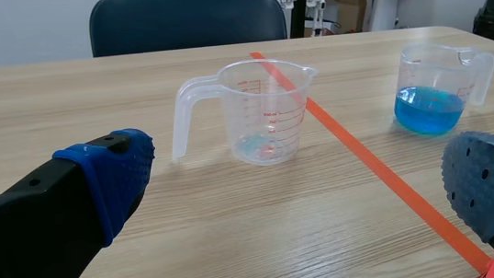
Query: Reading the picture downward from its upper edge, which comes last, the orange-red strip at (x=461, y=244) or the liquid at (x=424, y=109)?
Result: The orange-red strip
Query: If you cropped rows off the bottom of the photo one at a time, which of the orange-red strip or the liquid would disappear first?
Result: The orange-red strip
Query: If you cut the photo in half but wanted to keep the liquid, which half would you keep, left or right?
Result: Right
